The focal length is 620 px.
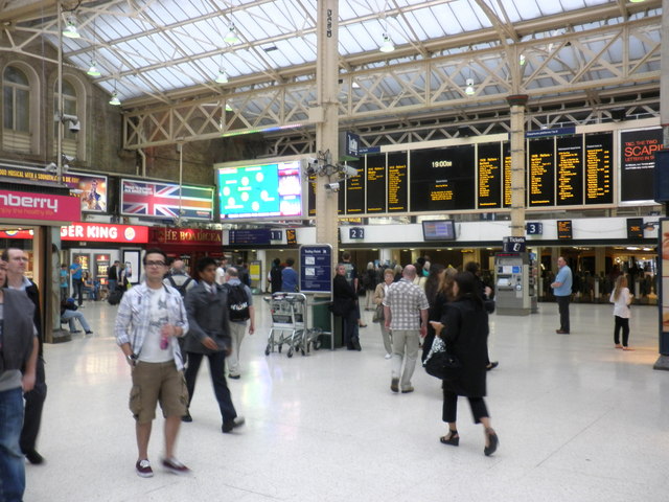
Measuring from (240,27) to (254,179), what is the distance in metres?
5.59

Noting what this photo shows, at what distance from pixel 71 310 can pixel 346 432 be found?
28.5 ft

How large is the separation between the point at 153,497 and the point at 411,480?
5.49 ft

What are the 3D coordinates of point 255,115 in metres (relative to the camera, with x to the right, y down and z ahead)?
(-3.38, -5.79, 26.53)

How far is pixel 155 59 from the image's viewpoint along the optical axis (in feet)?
73.1

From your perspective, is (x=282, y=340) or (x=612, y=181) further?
(x=612, y=181)

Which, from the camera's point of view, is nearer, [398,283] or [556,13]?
[398,283]

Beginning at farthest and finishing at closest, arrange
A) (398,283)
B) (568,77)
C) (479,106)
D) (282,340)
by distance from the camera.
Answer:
(479,106) → (568,77) → (282,340) → (398,283)

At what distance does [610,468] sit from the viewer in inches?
175

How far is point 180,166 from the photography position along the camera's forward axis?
27062 mm

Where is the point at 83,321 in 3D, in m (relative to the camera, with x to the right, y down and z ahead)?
(-4.98, 1.40, 12.29)

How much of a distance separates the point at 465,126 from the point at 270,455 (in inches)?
884

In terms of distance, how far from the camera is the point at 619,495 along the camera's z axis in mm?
3910

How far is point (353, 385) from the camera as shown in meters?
7.46

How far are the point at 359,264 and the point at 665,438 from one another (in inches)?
919

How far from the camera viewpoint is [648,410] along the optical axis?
20.4ft

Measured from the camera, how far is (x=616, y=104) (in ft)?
73.7

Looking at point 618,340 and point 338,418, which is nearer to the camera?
point 338,418

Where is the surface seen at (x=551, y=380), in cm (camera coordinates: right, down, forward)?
(272, 162, 779)

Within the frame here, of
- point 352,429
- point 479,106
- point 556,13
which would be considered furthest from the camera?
point 479,106

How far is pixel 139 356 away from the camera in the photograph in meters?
4.14

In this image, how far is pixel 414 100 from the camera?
976 inches

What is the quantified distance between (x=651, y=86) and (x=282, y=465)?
2068 centimetres
